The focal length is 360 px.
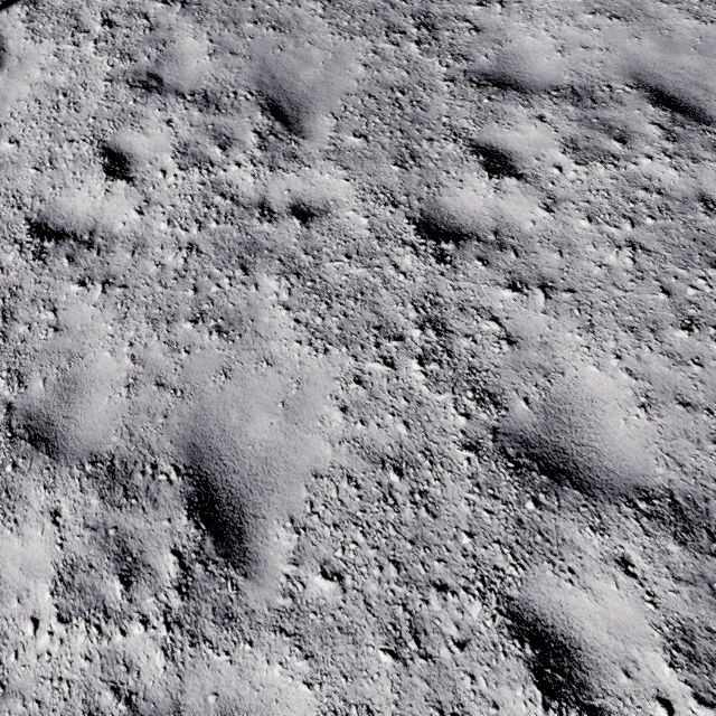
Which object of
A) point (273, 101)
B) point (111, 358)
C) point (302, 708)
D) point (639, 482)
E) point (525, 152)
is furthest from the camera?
point (273, 101)

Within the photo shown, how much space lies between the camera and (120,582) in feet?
8.55

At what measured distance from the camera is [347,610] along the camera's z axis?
2404 millimetres

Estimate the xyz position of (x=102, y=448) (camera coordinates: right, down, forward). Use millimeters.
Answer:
(-2103, 741, 2945)

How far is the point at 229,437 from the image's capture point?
9.48 ft

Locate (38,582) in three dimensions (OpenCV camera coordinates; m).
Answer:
(-2.38, 1.67, 2.67)

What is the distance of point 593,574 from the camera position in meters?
2.32

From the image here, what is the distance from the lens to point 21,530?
9.20 feet

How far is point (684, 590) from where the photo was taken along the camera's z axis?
2232 millimetres

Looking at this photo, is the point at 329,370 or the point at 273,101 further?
the point at 273,101

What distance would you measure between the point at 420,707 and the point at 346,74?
5.91m

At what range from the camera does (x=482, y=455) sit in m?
2.67

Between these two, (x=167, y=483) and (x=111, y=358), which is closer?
(x=167, y=483)

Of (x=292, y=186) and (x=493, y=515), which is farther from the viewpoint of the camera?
(x=292, y=186)

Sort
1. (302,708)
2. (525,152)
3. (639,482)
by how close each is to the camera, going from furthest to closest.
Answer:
(525,152) → (639,482) → (302,708)

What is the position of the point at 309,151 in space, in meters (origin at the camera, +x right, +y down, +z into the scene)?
(-0.52, -2.22, 3.86)

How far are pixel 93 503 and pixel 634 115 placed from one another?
618cm

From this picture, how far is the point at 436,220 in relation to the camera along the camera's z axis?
349cm

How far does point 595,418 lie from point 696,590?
113cm

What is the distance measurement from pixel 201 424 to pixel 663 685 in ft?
11.4

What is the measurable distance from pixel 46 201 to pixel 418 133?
4.18 metres

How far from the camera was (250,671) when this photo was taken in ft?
7.70

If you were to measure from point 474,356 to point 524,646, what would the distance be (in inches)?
76.9
